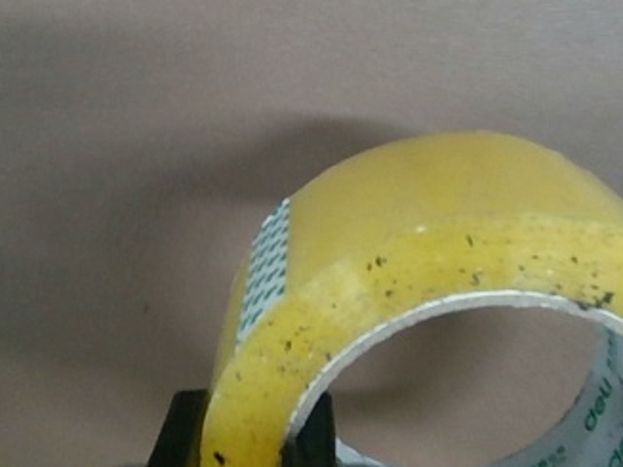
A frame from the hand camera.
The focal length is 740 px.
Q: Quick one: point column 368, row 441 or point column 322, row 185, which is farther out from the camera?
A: point column 368, row 441
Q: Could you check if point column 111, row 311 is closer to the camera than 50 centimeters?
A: yes
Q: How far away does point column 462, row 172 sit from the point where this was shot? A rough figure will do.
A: 13 centimeters
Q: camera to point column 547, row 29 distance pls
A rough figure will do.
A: 23 centimeters
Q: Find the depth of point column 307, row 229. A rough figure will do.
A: 14 centimeters
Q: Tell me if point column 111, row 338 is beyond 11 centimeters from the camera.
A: yes
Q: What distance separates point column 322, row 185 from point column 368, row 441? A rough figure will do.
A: 13 centimeters
